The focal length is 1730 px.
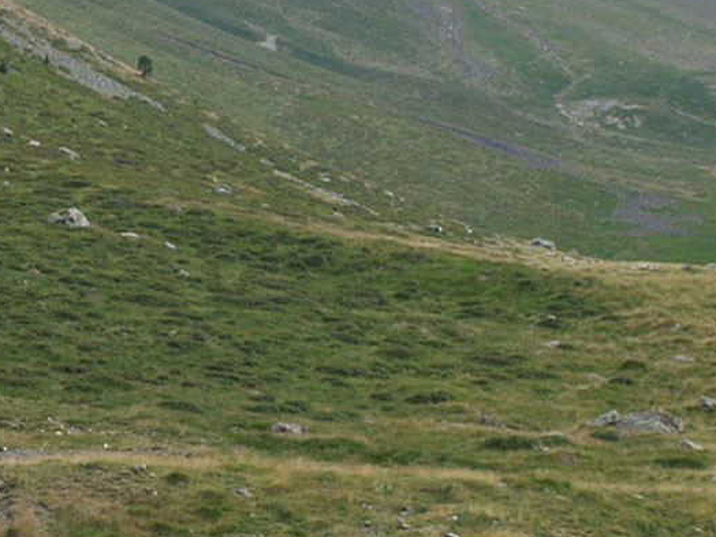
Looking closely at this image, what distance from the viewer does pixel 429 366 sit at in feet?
245

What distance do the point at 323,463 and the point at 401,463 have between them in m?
3.24

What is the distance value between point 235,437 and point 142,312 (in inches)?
693

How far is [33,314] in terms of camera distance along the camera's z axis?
7415 cm

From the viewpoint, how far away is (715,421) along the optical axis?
6626cm

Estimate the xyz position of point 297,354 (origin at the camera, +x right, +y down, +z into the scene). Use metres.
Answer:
(-2.63, 3.72, 74.96)

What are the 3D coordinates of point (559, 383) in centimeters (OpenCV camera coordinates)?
(823, 475, 7269)

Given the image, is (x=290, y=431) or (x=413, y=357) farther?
(x=413, y=357)

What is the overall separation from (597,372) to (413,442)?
48.8ft

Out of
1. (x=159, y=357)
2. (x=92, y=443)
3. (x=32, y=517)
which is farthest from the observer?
(x=159, y=357)

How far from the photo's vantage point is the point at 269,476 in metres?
53.1

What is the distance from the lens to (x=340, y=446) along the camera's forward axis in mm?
60972

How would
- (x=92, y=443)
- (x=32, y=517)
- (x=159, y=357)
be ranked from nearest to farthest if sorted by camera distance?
(x=32, y=517), (x=92, y=443), (x=159, y=357)

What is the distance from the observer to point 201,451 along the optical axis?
5735 centimetres

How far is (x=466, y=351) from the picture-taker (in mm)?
77843

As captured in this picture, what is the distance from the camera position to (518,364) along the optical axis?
7575 centimetres

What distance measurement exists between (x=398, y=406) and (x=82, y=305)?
653 inches

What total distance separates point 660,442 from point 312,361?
1723cm

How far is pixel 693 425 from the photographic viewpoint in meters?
65.7

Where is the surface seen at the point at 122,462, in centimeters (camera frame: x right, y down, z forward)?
(-718, 594, 5240)

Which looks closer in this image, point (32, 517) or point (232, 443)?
point (32, 517)

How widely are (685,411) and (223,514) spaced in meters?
24.4

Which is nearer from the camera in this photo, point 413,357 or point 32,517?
point 32,517
